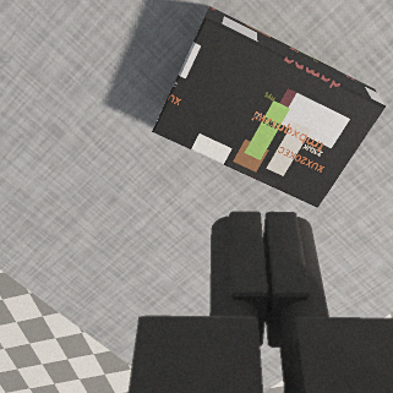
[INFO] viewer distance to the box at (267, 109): 0.18 m
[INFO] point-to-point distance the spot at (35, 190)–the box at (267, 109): 0.11 m
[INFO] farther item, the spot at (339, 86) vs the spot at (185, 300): the spot at (185, 300)
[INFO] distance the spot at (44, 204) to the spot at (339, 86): 0.13 m
